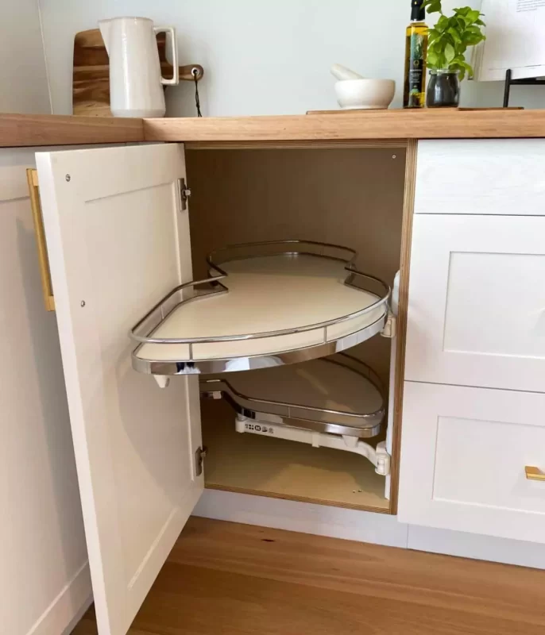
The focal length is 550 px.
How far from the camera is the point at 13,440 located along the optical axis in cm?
77

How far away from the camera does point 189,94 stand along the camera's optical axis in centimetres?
146

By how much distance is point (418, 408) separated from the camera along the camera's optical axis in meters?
1.05

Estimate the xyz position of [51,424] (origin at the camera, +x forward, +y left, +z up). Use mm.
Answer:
(858, 342, -165)

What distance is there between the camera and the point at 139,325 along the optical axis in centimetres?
88

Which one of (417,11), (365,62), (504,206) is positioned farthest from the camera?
(365,62)

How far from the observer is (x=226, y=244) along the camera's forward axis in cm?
163

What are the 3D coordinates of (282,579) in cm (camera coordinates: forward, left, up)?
(117, -2, -55)

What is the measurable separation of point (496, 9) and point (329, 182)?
0.54 m

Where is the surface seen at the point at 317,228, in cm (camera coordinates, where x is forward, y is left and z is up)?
(153, -12, 24)

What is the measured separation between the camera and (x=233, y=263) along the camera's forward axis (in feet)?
4.75

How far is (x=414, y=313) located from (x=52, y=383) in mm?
625

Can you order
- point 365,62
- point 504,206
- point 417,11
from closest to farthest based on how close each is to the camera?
1. point 504,206
2. point 417,11
3. point 365,62

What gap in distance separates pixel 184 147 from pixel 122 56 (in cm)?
34

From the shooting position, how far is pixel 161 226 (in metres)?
0.98

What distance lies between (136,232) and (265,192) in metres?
0.73

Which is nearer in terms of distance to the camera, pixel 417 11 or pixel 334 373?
pixel 417 11

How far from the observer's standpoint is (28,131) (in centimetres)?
72

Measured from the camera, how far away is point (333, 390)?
137 centimetres

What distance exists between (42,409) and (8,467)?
99 millimetres

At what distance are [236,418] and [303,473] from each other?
0.66 ft
